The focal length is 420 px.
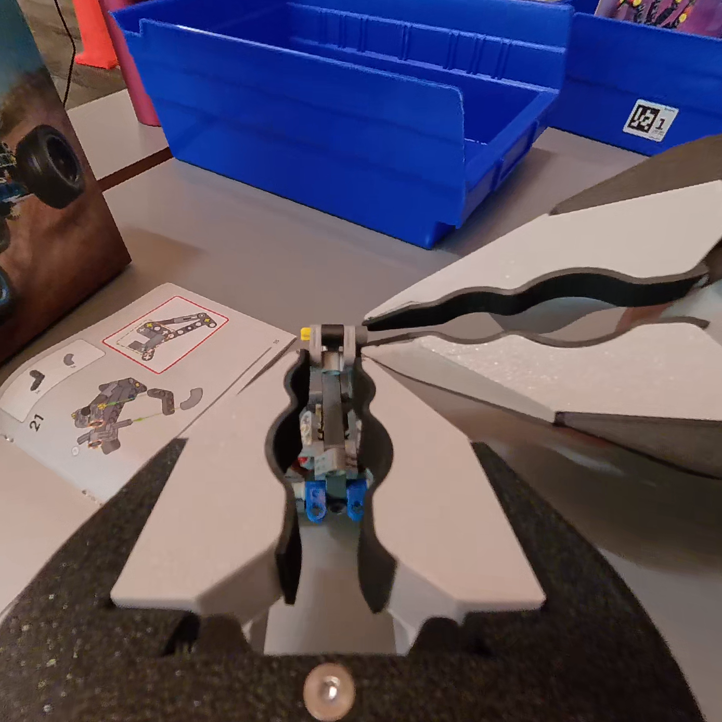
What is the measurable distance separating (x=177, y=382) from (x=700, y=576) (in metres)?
0.254

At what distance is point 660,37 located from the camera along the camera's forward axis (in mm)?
448

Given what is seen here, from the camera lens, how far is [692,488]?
0.201m

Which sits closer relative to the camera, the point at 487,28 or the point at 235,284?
the point at 235,284

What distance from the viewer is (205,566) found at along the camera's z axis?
2.50 inches

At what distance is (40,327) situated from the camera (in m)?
0.239

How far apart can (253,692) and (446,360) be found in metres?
0.102

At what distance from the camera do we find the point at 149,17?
345 mm

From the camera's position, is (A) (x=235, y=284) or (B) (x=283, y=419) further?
(A) (x=235, y=284)

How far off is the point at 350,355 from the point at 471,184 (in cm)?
18.7

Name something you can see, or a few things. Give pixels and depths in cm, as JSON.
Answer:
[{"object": "open booklet", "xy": [136, 391], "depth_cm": 21.0}, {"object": "blue bin", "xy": [320, 121], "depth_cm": 29.5}, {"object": "grey table", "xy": [266, 250], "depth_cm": 31.2}, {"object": "small brick model", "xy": [331, 423], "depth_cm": 15.0}]

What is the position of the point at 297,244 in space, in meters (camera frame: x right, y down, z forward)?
(-0.050, -0.084, 0.320)

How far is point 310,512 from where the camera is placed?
0.507ft

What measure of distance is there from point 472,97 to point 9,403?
1.445 ft

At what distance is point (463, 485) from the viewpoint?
8.4 cm

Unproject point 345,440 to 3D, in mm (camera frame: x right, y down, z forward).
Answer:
(-7, 31, 155)

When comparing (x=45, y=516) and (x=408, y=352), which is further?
(x=45, y=516)

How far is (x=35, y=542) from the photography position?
0.509 ft
